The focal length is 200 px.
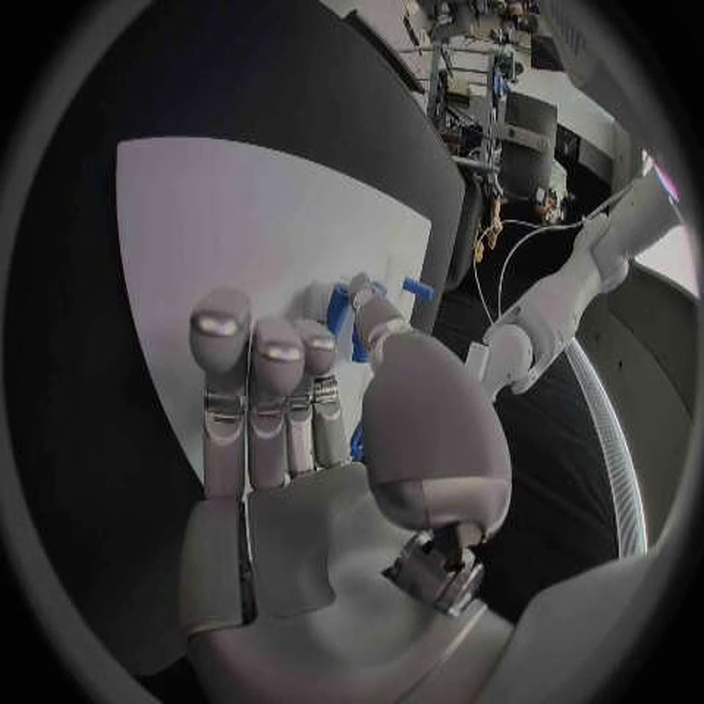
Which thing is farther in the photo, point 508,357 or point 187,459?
point 508,357

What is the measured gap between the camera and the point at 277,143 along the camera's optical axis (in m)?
0.082

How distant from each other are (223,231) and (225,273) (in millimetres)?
18

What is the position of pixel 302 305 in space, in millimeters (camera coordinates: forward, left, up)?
(143, 32, 27)

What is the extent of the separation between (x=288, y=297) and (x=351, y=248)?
0.068 meters

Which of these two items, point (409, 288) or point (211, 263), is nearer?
point (211, 263)

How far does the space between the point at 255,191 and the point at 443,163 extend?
1.151 ft

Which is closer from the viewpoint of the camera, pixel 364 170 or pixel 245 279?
pixel 245 279

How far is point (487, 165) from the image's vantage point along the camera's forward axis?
72.7 centimetres

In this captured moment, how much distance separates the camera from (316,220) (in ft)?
0.407

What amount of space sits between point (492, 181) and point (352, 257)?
1.248 metres

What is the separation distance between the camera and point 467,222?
3.528ft

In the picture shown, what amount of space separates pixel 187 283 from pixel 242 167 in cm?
5.5

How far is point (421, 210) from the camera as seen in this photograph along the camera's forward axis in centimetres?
25.9

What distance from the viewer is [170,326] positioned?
7.6 cm

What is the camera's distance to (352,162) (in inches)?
4.99

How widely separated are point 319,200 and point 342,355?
0.119 meters

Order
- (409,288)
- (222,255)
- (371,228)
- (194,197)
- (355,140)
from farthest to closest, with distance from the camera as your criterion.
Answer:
(409,288) → (371,228) → (355,140) → (222,255) → (194,197)

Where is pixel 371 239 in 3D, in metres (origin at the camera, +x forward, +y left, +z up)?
(0.179, -0.025, 0.086)

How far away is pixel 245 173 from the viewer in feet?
0.255

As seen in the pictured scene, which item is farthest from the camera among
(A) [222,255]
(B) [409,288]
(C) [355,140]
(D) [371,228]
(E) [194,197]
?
(B) [409,288]

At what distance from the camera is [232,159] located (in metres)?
0.069

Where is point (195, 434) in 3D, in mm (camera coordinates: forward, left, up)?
(105, 101, -46)
